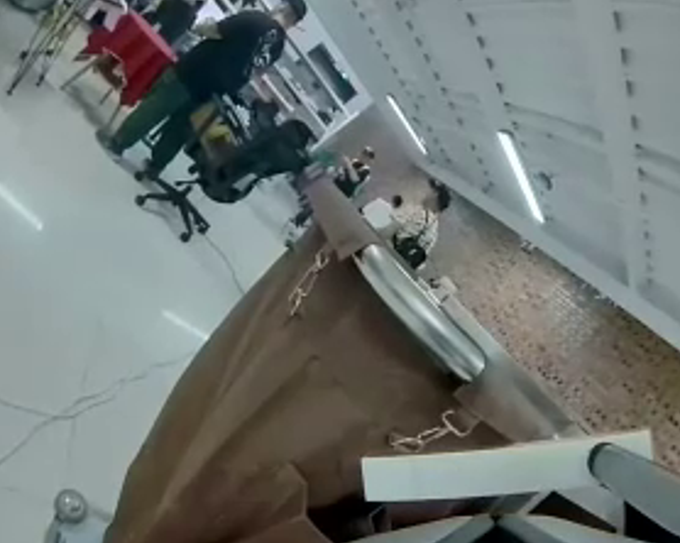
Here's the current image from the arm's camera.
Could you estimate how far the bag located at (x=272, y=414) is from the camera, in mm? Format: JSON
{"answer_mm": 318}

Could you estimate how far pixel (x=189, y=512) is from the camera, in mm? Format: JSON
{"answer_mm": 325}

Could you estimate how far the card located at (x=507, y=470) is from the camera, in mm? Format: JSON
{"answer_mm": 212}

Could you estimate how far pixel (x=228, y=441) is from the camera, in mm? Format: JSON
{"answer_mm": 324}

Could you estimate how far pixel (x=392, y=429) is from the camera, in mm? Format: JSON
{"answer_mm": 290}

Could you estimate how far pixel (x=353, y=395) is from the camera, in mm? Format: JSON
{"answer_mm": 299}

